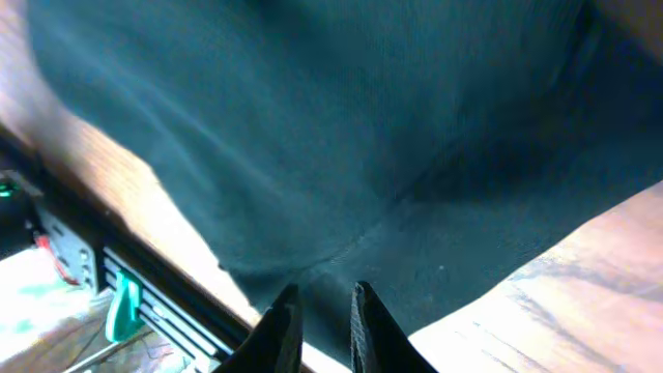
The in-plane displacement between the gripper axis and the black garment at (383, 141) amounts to 23 mm to the right and 29 mm up.
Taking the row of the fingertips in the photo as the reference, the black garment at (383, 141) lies above it.
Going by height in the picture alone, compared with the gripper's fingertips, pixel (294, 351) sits lower.
